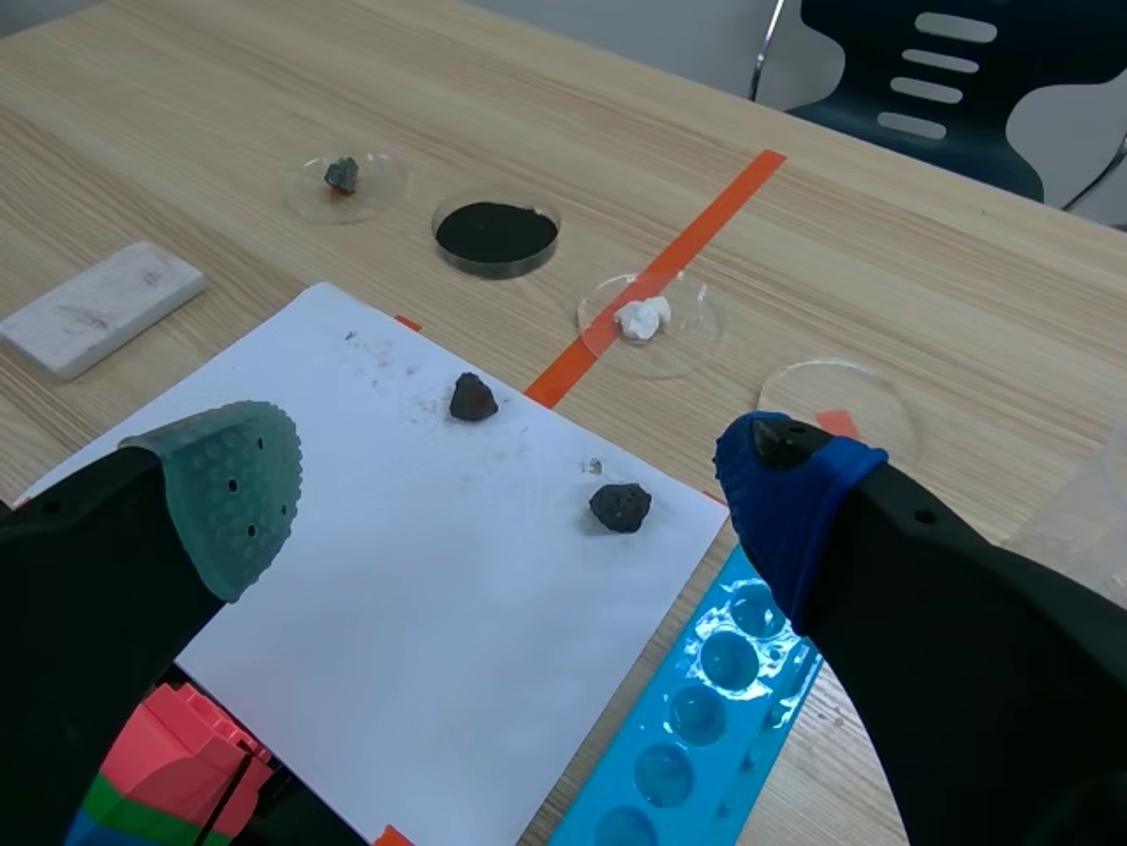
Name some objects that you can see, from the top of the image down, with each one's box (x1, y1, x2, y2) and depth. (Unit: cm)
1. black chair: [791, 0, 1127, 201]; 107.9 cm
2. orange tape strip: [525, 150, 785, 407]; 41.4 cm
3. petri dish: [285, 152, 407, 226]; 52.5 cm
4. dark rock: [324, 157, 359, 196]; 49.9 cm
5. petri dish: [431, 185, 562, 280]; 48.7 cm
6. white rectangular block: [0, 241, 206, 379]; 41.3 cm
7. petri dish: [578, 271, 724, 379]; 43.3 cm
8. white paper sheet: [33, 284, 727, 846]; 32.2 cm
9. petri dish: [757, 358, 923, 469]; 40.5 cm
10. dark rock: [449, 374, 498, 423]; 38.0 cm
11. orange tape strip: [815, 409, 859, 441]; 39.5 cm
12. dark rock: [590, 483, 652, 534]; 34.0 cm
13. blue plastic tray: [549, 548, 822, 846]; 21.9 cm
14. pink plastic block: [102, 684, 271, 837]; 24.2 cm

